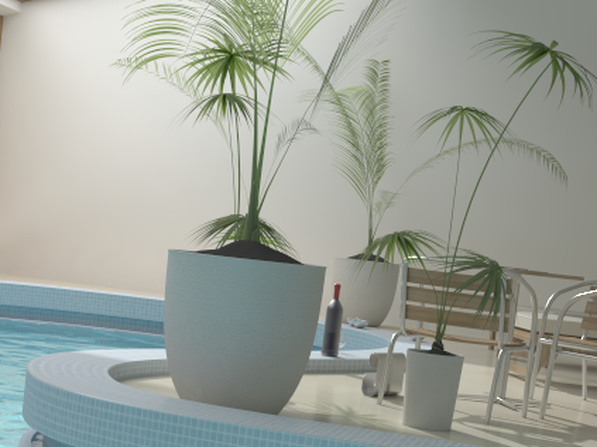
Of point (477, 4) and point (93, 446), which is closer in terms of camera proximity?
point (93, 446)

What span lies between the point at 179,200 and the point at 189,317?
30.3 ft

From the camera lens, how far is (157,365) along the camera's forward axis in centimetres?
616

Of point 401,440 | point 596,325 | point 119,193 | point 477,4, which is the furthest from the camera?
point 119,193

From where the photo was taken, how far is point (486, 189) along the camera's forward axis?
13.2 m

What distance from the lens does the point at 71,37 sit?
1453cm

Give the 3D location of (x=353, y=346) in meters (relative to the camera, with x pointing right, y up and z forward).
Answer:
(0.45, -1.02, 10.38)

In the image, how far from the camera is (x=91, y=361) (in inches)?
225

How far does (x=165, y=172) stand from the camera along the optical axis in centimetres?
1416

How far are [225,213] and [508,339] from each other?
7522mm

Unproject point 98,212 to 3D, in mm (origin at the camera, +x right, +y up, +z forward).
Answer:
(-2309, 130, 14354)

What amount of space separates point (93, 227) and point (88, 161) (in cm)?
77

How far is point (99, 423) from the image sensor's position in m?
4.54

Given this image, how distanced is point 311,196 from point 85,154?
2.74m

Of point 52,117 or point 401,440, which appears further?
point 52,117

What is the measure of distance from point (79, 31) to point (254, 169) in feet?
32.2

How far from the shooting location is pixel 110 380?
512 cm

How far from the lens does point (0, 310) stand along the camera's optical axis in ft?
37.7

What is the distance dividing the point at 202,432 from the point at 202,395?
24.1 inches

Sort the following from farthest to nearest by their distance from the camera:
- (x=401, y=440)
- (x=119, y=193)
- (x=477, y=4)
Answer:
(x=119, y=193), (x=477, y=4), (x=401, y=440)

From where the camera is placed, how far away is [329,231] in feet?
44.7

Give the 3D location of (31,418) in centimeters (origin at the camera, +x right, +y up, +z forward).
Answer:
(-107, -78, 492)
